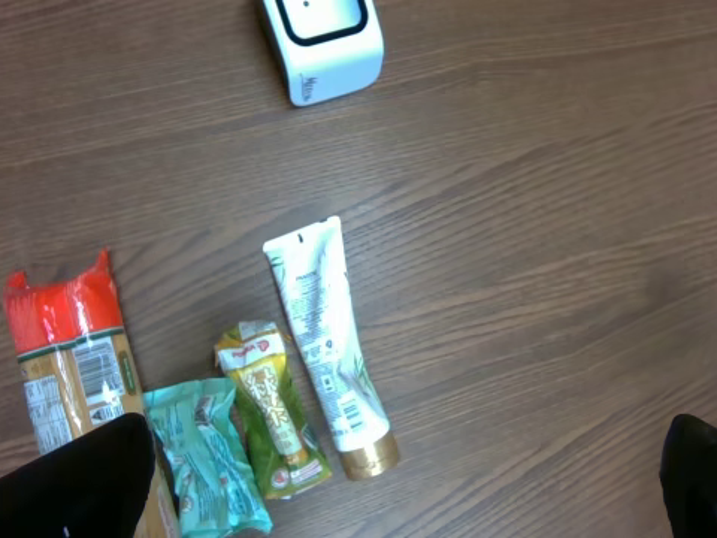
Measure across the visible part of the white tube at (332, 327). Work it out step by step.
Physical size ≈ 21.1 cm
Opposite edges: (299, 228), (381, 472)
Size in pixels = √((381 - 299)² + (472 - 228)²) = 257 px
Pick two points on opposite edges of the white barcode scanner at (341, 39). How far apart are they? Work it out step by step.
Physical size ≈ 9.1 cm
Opposite edges: (278, 54), (381, 30)
Size in pixels = √((381 - 278)² + (54 - 30)²) = 106 px
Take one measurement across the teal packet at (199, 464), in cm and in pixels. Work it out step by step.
Physical size ≈ 6.0 cm
Opposite edges: (170, 472), (244, 452)
Size in pixels = √((244 - 170)² + (472 - 452)²) = 77 px
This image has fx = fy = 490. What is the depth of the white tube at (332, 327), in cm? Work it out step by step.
Depth = focal length × physical size / size in pixels = 490 × 21.1 / 257 = 40.2 cm
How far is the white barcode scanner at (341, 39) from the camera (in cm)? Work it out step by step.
Depth = focal length × physical size / size in pixels = 490 × 9.1 / 106 = 42.1 cm
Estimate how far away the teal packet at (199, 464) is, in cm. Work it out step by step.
Depth = focal length × physical size / size in pixels = 490 × 6.0 / 77 = 38.2 cm
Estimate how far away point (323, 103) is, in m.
0.461
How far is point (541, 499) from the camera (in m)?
0.462
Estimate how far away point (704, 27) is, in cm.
58.3
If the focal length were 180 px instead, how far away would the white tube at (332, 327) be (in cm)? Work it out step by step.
Depth = focal length × physical size / size in pixels = 180 × 21.1 / 257 = 14.8 cm
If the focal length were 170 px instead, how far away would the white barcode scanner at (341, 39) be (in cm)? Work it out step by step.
Depth = focal length × physical size / size in pixels = 170 × 9.1 / 106 = 14.6 cm
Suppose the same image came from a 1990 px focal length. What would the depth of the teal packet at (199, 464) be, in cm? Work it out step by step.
Depth = focal length × physical size / size in pixels = 1990 × 6.0 / 77 = 155.1 cm
